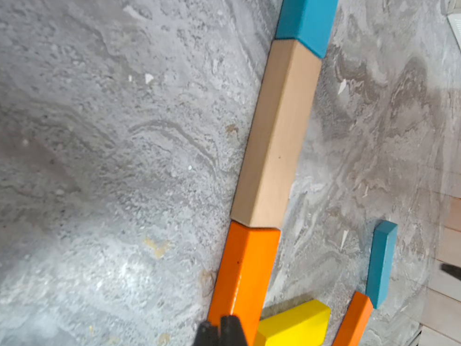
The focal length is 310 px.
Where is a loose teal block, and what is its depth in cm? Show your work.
Position in the image: (382, 264)
Endpoints: (373, 306), (387, 220)
Span in pixels = √((387 − 373)² + (306 − 220)²) = 87 px
Actual span ≈ 9.2 cm
Depth = focal length × actual span / span in pixels = 310 × 9.2 / 87 = 32.8 cm
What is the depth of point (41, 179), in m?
0.10
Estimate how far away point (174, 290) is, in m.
0.15
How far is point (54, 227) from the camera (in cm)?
10.4
